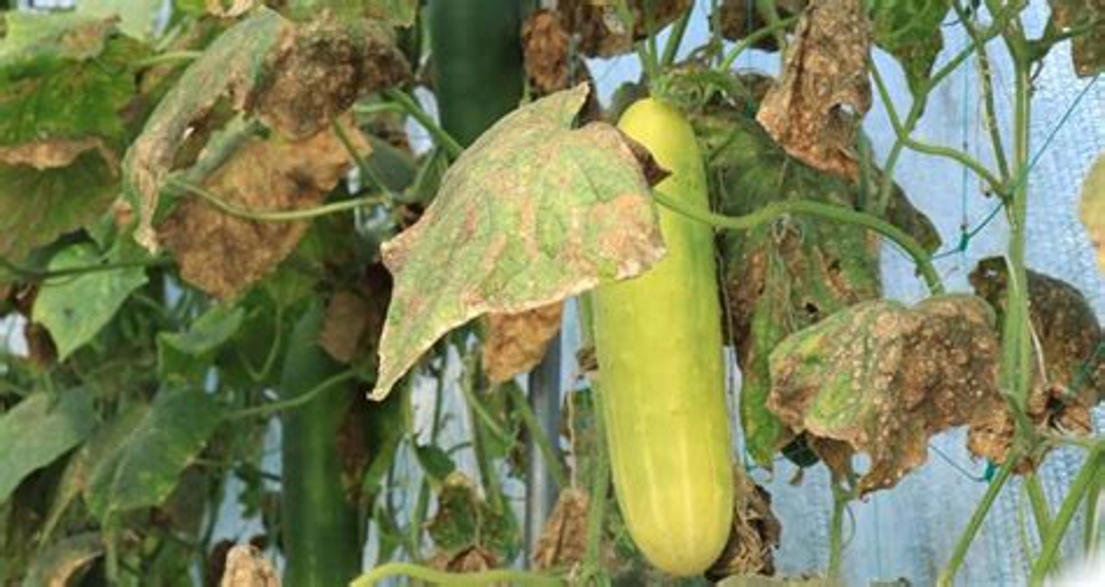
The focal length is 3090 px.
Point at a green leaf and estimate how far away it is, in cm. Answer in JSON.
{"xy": [518, 229], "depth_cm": 138.0}
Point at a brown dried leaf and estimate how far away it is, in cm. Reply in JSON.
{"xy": [889, 378], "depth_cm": 151.6}
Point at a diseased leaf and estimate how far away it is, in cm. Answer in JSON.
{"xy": [782, 255], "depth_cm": 174.7}
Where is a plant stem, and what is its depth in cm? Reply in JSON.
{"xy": [814, 213], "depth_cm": 158.0}
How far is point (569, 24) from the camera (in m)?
1.98
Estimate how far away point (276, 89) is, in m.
1.80
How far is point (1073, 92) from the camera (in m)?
1.90
